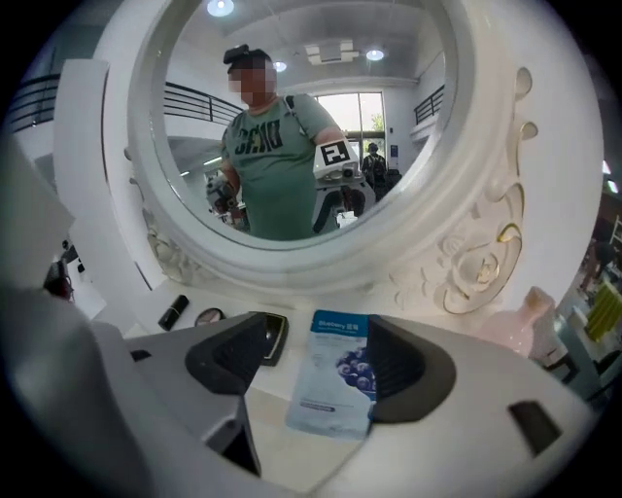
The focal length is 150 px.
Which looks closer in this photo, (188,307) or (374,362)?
(374,362)

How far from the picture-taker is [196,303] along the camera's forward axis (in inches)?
9.06

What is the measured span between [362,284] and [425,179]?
11.9 cm

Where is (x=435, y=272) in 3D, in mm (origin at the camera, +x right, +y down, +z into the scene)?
(136, 29, 134)

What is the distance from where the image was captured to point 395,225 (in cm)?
11.5

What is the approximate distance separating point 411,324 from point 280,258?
147 millimetres

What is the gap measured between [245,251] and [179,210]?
13.8 cm

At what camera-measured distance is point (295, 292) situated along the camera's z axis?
0.568 feet

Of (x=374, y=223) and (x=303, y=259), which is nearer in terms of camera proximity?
(x=374, y=223)

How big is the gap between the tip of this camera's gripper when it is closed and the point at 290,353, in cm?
9.9

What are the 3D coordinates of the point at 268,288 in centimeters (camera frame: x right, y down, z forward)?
(-5.8, 5.4, 18.2)

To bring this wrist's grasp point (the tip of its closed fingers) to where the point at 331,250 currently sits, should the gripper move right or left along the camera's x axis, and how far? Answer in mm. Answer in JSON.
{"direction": "right", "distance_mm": 26}

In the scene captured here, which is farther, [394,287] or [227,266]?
[227,266]

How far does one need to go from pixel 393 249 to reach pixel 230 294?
26.5 centimetres

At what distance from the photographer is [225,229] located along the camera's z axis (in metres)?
0.214

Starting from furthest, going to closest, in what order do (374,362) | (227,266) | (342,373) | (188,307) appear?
(188,307), (227,266), (342,373), (374,362)

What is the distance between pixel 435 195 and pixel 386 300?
131 millimetres

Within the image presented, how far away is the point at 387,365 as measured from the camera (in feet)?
0.199

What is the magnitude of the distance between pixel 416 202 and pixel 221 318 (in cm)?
27.8

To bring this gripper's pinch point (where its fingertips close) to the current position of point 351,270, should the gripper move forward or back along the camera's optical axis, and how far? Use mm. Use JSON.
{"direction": "forward", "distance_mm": 35}

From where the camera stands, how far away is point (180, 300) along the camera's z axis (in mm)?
215

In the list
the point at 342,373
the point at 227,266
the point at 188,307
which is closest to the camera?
the point at 342,373

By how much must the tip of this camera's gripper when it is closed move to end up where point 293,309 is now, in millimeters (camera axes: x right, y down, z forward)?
(-23, 46, 111)

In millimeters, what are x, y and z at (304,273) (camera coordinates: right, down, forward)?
(-9, 30, 156)

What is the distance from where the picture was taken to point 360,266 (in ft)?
0.450

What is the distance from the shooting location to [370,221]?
0.461 feet

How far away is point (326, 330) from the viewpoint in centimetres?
18.3
